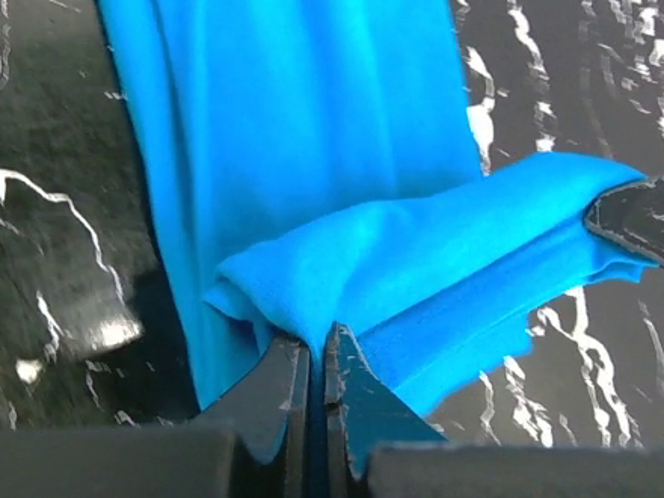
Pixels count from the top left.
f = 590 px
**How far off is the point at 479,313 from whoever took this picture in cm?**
16.8 centimeters

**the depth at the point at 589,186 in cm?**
18.7 centimeters

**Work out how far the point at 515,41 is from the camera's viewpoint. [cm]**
29.1 centimeters

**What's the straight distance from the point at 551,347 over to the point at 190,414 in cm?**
17.2 centimeters

